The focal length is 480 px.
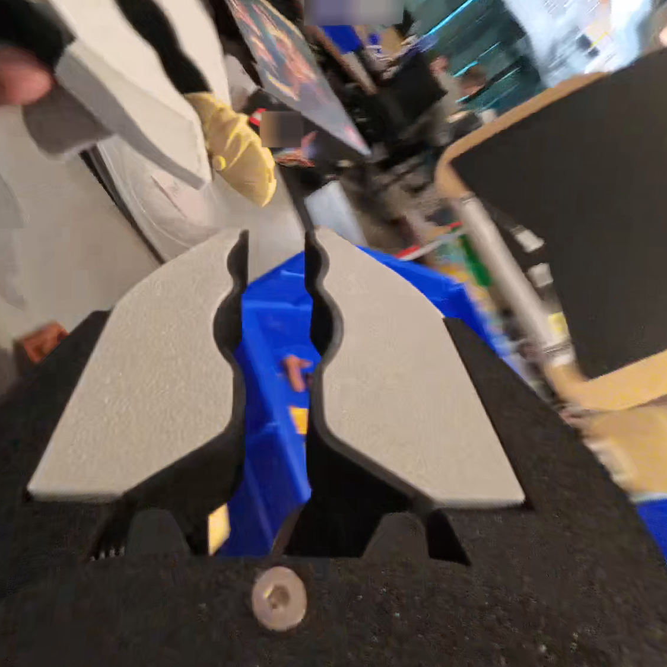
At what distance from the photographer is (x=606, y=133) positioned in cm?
54.1

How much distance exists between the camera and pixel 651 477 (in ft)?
5.564

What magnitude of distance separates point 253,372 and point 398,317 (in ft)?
0.435

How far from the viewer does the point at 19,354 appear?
0.558 feet

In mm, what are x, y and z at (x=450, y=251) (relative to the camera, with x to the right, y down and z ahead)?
(418, -334, 1832)

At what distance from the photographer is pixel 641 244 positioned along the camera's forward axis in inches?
20.82

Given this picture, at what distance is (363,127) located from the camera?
4310mm

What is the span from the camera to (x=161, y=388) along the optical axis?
0.254ft

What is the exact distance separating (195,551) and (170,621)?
0.457 feet

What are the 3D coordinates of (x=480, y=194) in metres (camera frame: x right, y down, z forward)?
(0.166, -0.169, 0.563)

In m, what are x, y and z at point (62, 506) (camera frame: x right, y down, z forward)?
(-0.036, 0.022, 0.062)

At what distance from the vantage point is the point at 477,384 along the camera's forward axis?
0.087 meters

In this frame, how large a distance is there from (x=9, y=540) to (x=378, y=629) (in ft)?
0.144

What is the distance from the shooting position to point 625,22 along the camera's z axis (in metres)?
4.217

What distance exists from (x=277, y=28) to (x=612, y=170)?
1.454 feet

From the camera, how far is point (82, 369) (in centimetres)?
7.8
